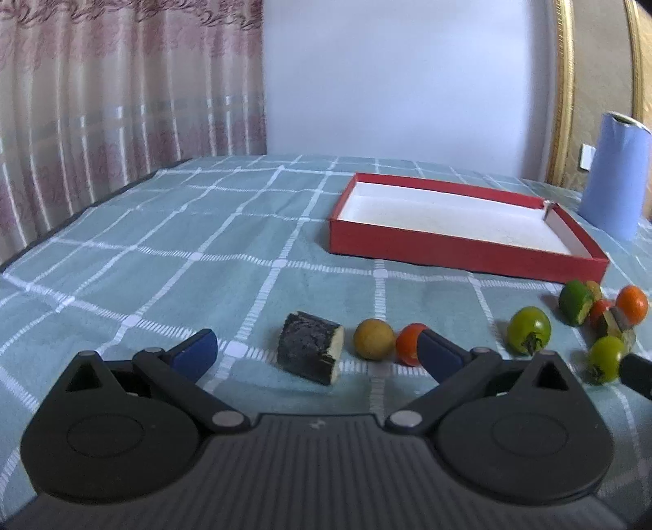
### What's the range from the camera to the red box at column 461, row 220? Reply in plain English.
Looks like 35.5 cm.

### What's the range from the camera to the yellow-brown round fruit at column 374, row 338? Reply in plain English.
Looks like 16.9 cm.

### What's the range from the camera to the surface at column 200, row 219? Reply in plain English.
Looks like 35.6 cm.

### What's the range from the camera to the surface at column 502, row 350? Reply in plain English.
Looks like 17.2 cm.

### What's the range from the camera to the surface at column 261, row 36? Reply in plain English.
Looks like 107.5 cm.

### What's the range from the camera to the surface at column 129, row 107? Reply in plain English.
Looks like 72.7 cm.

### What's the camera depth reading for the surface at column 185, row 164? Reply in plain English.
Maybe 64.3 cm.

